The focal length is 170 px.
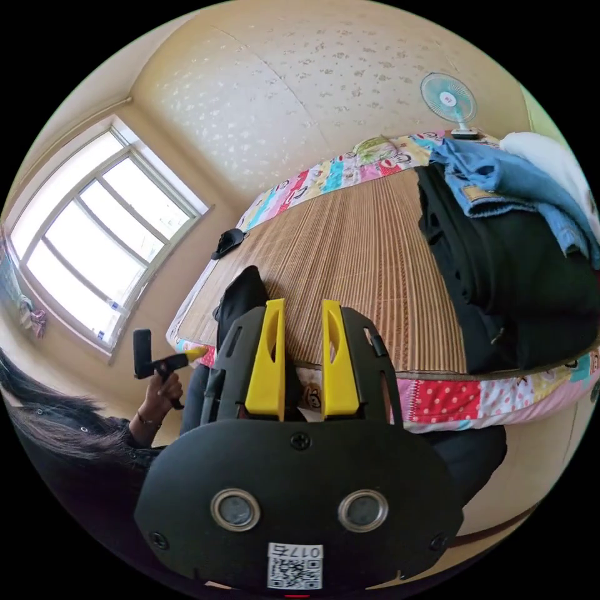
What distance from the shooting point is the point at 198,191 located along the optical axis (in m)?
1.391

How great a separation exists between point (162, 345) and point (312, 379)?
142.9cm

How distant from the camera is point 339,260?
43.5cm

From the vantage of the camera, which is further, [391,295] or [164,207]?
[164,207]

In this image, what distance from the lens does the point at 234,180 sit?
1.432m

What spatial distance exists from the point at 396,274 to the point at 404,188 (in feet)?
1.308

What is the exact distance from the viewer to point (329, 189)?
2.509 feet

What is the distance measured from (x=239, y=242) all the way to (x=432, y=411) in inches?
44.62

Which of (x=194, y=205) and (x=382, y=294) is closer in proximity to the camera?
(x=382, y=294)

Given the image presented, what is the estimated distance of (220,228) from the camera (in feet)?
5.188

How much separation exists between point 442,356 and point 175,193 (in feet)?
7.372

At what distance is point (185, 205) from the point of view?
1427 millimetres

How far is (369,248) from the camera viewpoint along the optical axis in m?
0.405

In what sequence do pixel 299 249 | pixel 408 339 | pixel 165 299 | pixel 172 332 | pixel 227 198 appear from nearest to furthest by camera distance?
pixel 408 339, pixel 299 249, pixel 172 332, pixel 165 299, pixel 227 198

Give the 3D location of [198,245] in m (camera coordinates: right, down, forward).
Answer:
(-0.953, -0.560, 1.418)

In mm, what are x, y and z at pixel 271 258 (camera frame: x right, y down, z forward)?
(-109, -179, 638)

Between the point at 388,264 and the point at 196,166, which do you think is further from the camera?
the point at 196,166

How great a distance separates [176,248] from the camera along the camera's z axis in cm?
128.2

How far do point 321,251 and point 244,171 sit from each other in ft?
5.018

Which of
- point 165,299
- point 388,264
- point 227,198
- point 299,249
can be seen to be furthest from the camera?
point 227,198

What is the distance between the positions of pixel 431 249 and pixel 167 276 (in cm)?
168.0

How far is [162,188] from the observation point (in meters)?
1.215

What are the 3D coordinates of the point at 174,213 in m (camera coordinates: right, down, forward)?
(-1.310, -0.957, 1.382)
